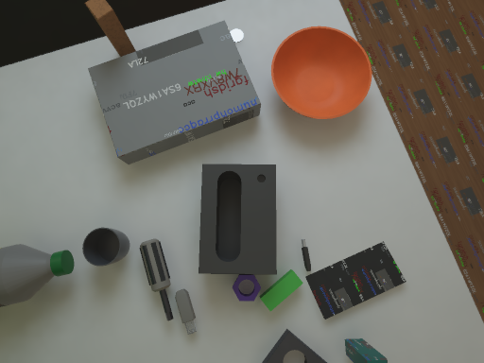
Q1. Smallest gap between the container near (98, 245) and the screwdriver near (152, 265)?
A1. 0.016 m

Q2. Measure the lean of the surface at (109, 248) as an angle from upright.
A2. 90 degrees

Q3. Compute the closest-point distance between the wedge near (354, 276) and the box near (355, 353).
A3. 0.034 m

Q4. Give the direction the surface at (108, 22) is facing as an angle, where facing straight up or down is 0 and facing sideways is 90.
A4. 90 degrees

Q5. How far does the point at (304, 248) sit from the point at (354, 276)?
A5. 0.076 m

